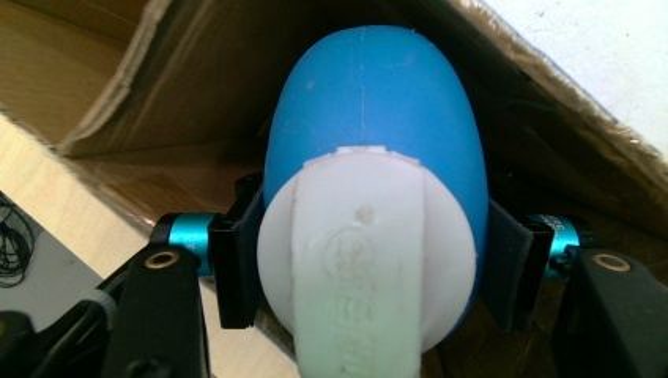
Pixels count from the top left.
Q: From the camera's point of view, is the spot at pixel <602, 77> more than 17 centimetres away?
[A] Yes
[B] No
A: A
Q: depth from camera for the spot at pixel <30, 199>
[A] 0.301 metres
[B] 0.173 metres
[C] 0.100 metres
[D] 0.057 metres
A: A
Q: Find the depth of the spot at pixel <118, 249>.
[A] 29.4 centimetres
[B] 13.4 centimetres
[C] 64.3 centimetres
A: A
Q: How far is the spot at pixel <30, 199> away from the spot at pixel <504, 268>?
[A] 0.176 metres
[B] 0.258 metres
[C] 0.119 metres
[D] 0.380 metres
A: D
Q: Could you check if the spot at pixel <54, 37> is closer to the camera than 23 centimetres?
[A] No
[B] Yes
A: B
